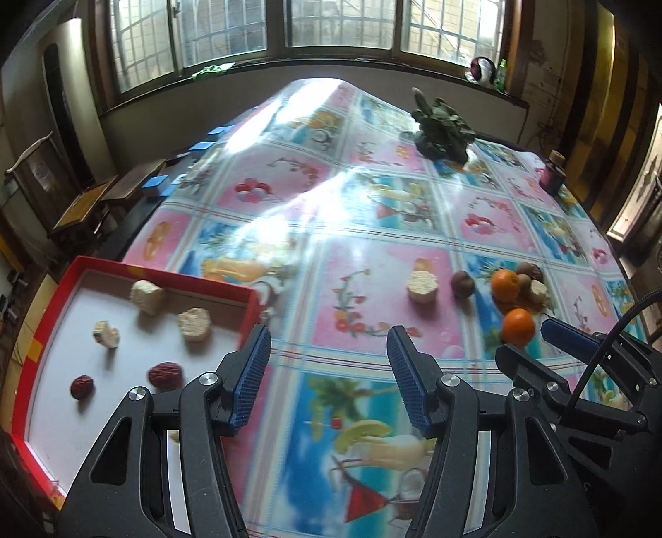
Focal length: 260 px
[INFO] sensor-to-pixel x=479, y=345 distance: 0.185 metres
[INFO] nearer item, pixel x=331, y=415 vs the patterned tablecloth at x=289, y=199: Pixel x=331, y=415
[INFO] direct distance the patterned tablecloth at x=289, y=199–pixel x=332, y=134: 0.164 metres
